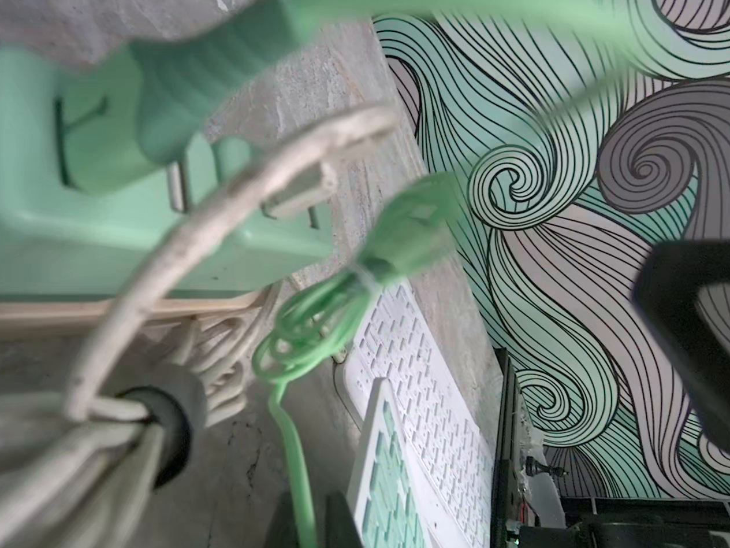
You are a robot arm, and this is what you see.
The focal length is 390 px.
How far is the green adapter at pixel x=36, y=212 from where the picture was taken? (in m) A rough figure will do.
0.04 meters
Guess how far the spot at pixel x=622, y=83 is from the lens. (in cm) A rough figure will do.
51 centimeters
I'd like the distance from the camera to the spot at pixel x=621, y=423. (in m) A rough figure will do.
0.66 meters
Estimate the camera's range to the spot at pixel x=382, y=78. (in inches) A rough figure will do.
19 inches
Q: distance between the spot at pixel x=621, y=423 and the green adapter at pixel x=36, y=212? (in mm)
783 millimeters
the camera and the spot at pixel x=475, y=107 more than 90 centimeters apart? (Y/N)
N
